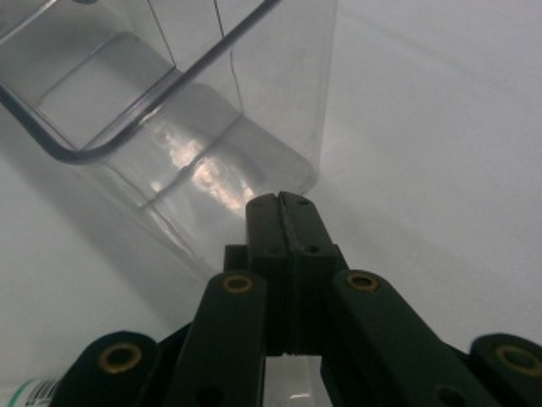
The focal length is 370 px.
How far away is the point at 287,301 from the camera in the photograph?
0.079 metres

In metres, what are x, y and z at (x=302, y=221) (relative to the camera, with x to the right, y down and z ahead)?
(0.007, 0.004, 0.090)

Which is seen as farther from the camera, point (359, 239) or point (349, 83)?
point (349, 83)

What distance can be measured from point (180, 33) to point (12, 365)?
0.504ft

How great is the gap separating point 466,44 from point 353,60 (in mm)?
47

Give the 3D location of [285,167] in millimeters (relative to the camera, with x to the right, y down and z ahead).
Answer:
(5, -13, 132)

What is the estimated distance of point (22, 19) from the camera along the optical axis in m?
0.187

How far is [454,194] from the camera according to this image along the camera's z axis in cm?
13.3

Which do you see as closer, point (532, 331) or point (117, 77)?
point (532, 331)

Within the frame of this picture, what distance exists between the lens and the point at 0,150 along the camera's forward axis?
15.5 centimetres

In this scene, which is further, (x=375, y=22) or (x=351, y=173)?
(x=375, y=22)

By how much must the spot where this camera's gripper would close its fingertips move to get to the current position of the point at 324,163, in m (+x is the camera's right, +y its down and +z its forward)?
(0.020, -0.023, 0.028)

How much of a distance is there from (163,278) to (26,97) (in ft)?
0.383

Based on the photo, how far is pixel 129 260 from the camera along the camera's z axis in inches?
5.15

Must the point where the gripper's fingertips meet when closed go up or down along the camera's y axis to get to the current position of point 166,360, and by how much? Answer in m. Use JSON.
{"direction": "down", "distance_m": 0.016}

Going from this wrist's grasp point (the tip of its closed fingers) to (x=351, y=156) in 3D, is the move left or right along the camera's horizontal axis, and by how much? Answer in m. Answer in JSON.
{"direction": "right", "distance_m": 0.030}

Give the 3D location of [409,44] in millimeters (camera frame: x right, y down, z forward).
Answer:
(59, -68, 162)

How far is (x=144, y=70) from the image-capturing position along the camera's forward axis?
16.7 cm

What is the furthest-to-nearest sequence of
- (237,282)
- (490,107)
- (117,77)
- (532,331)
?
(117,77) → (490,107) → (532,331) → (237,282)

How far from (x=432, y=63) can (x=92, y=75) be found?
15.2 centimetres

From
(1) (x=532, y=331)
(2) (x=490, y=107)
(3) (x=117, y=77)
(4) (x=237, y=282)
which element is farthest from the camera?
(3) (x=117, y=77)

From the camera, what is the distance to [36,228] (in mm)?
138

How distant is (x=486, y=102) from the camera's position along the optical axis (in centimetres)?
14.8

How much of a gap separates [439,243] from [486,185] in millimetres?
28

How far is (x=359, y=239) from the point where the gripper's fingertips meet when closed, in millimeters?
34

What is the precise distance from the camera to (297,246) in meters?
0.079

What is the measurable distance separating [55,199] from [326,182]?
0.356 ft
